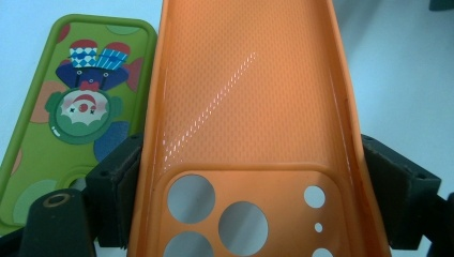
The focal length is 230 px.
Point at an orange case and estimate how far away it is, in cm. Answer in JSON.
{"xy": [253, 127], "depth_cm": 8.4}
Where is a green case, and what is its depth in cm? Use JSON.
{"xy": [84, 109], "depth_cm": 15.1}
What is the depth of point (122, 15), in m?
0.189
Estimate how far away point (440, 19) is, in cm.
20.7
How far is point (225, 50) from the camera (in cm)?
9.7
